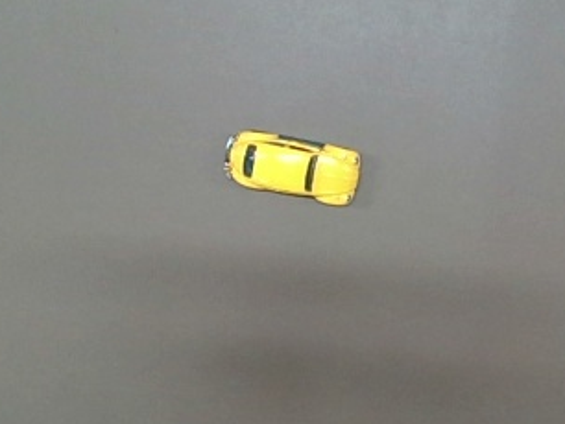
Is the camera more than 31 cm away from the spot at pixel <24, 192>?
yes
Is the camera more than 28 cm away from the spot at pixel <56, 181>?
yes
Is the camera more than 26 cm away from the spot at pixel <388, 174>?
yes
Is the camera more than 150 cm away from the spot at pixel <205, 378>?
no
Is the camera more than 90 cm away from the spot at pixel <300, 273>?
no
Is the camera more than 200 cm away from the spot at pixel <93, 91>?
no
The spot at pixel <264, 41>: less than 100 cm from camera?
yes
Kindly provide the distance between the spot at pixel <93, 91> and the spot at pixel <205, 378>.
roughly 26.2 cm
